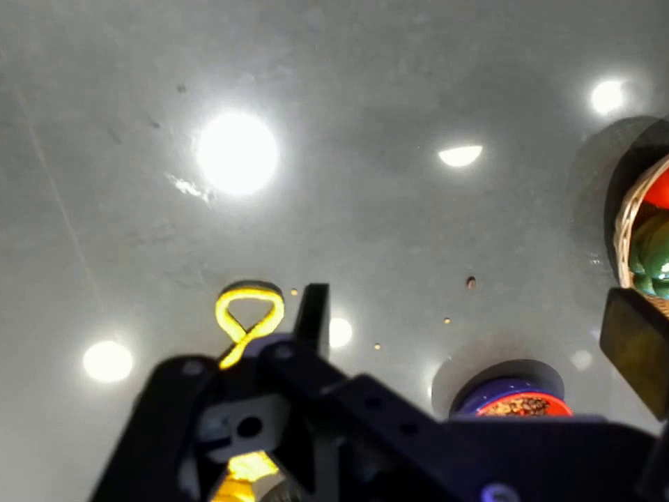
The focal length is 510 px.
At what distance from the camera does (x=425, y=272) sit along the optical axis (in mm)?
507

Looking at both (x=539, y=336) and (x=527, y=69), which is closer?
(x=527, y=69)

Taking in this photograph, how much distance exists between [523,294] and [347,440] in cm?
48.8

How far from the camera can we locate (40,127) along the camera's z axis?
0.409 m

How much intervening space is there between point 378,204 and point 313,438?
0.382 metres

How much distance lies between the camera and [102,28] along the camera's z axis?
15.16 inches

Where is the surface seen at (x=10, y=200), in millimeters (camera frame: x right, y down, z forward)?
(-256, -40, 430)

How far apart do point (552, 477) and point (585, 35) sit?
0.447 meters

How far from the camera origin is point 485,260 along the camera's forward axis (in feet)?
1.671

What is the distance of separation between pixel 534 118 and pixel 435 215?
12.5 cm

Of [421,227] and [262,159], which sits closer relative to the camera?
[262,159]

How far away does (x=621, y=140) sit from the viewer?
470 millimetres

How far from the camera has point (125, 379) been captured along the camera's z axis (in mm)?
517

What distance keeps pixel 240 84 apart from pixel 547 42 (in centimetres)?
25.9

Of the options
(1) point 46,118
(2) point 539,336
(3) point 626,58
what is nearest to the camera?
(1) point 46,118

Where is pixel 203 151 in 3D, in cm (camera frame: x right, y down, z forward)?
(-10.6, -8.2, 43.0)

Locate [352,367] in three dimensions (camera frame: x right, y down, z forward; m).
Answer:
(0.020, 0.125, 0.547)

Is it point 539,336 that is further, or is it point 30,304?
point 539,336

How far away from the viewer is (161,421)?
0.094 metres

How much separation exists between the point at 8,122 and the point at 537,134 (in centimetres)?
43.4

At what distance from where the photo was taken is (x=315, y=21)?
1.304 ft

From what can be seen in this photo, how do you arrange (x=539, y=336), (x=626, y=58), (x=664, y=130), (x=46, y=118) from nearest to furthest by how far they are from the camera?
(x=46, y=118), (x=626, y=58), (x=664, y=130), (x=539, y=336)

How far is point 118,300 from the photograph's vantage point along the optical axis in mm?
479
